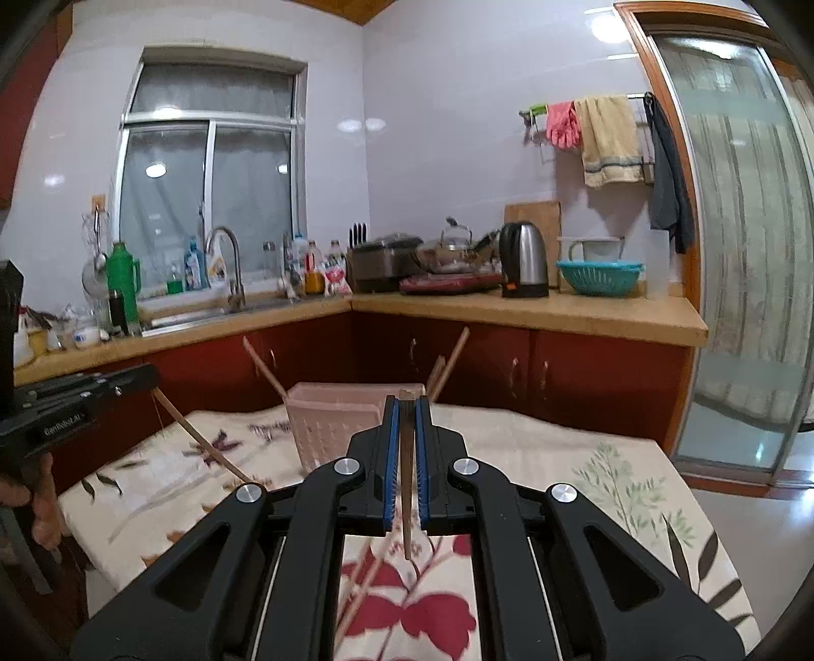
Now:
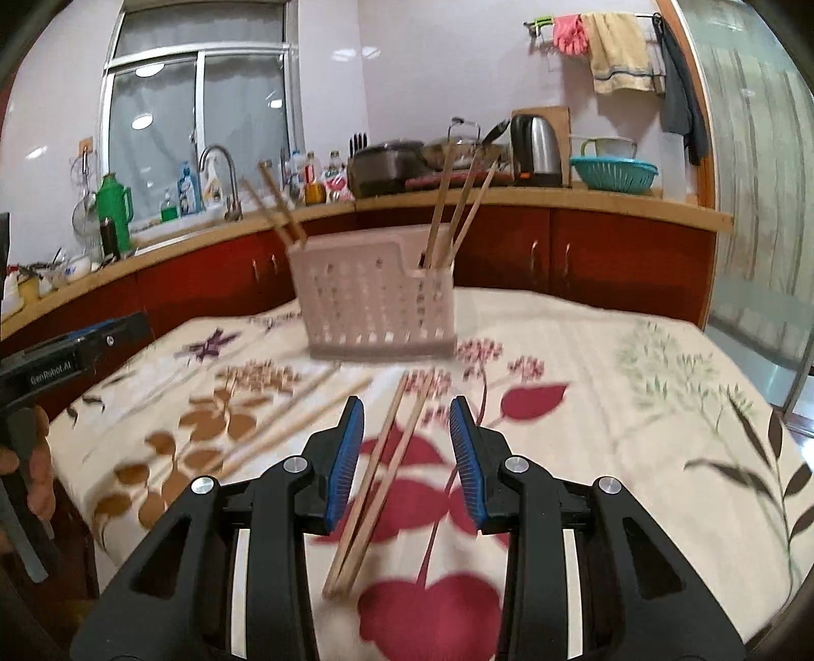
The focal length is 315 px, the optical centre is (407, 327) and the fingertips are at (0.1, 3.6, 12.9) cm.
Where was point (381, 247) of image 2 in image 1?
[363, 414]
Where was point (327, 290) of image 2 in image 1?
[316, 432]
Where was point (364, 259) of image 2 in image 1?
[348, 421]
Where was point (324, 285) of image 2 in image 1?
[314, 430]
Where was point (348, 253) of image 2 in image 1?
[335, 413]
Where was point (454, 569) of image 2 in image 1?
[401, 656]
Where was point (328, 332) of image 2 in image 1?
[318, 460]
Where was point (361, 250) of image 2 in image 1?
[346, 415]
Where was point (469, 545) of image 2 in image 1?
[416, 643]
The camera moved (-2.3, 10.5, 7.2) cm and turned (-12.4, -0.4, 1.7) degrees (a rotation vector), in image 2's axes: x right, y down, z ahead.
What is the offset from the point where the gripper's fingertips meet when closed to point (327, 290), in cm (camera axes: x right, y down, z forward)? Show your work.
Same point in image 1: (316, 432)
Lens distortion: too large to triangulate
Depth ≈ 33.9 cm
Right of the camera ≈ -8.9 cm
Down from the camera ≈ -4.1 cm
From the fingertips = (right, down, depth) − fingertips = (-8.9, -4.1, 33.9) − (0.1, 3.6, 12.9) = (-9.0, -7.7, 21.0) cm
Between the fingers? no
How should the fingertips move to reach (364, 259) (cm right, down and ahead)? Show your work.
Same point in image 1: (348, 421)
Lens distortion: too large to triangulate
Depth ≈ 31.5 cm
Right of the camera ≈ -4.4 cm
Down from the camera ≈ -7.0 cm
From the fingertips = (right, down, depth) − fingertips = (-4.4, -7.0, 31.5) − (0.1, 3.6, 12.9) = (-4.5, -10.6, 18.6) cm
Between the fingers? no
